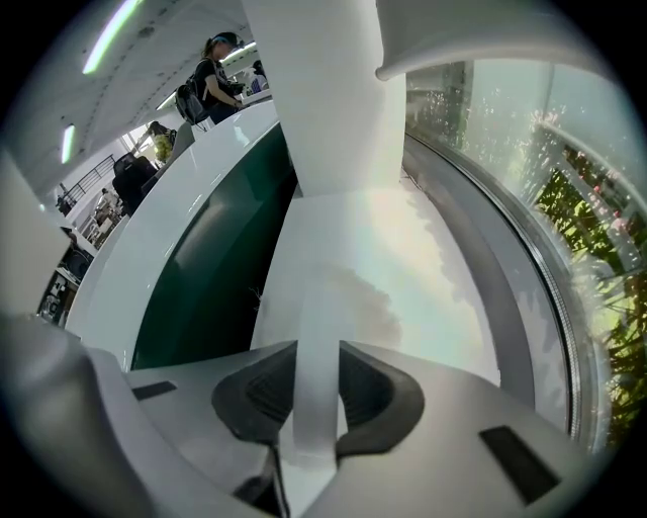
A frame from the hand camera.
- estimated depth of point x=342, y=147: 8.2 in.
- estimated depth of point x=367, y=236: 8.0 in.
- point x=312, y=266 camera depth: 7.7 in.
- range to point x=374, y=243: 7.7 in.
